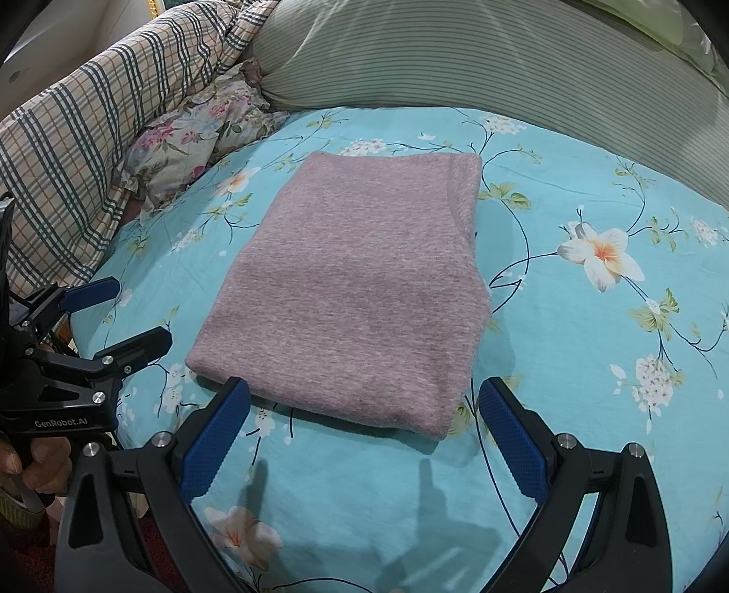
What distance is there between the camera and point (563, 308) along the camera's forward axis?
0.204 metres

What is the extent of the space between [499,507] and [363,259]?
197 millimetres

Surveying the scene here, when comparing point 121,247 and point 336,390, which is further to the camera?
point 121,247

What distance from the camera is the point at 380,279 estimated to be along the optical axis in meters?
0.202

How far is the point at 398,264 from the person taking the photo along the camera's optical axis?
0.203m

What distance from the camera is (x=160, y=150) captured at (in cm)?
43.5

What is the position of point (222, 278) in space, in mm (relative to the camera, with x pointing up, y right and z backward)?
(21, -163, -301)

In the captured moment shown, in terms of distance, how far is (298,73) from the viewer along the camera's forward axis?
1.619ft

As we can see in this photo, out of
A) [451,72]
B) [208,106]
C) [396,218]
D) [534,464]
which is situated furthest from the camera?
[208,106]

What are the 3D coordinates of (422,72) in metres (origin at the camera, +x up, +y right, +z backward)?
(0.406, 0.103, -0.395)

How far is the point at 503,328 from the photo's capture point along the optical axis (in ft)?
0.678

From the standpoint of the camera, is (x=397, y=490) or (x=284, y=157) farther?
(x=284, y=157)

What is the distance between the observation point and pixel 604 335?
17.5cm

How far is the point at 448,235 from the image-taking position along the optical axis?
0.204 m

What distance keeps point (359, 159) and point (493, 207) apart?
176mm

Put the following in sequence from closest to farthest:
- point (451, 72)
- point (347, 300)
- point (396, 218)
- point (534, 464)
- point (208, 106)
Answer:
point (534, 464) → point (347, 300) → point (396, 218) → point (451, 72) → point (208, 106)

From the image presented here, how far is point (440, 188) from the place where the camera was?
26.0 centimetres

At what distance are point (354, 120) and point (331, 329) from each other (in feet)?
1.481

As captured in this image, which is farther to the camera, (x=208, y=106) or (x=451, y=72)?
(x=208, y=106)

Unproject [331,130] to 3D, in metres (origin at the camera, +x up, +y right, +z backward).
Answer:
(0.310, -0.063, -0.471)

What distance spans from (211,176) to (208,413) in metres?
0.589

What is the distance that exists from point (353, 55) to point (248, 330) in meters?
0.547

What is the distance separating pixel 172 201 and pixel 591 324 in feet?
2.310
